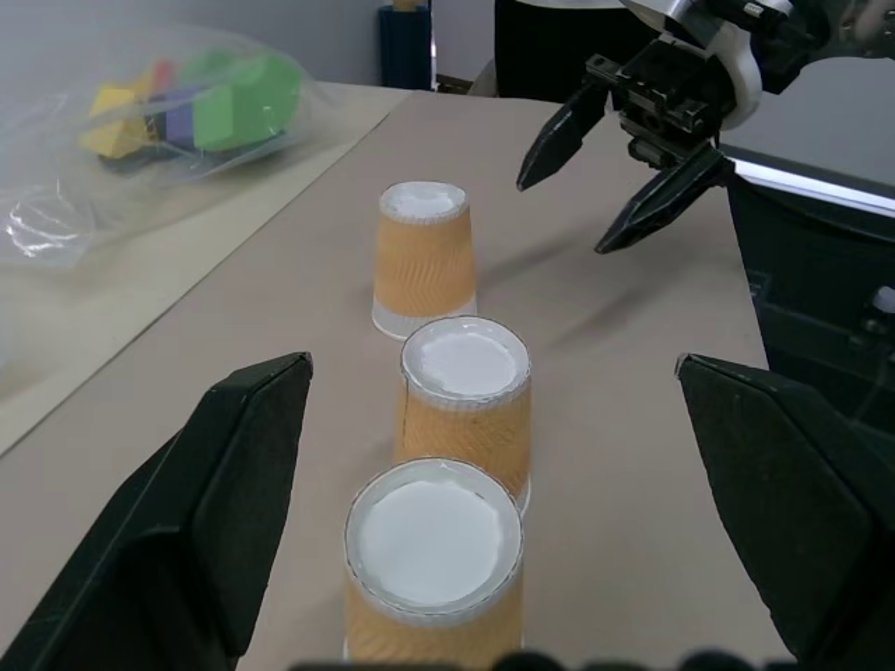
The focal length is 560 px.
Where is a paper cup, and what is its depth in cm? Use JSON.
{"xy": [434, 530], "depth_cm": 15.9}
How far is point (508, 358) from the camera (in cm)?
21.8
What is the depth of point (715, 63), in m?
0.278
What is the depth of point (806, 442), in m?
0.068
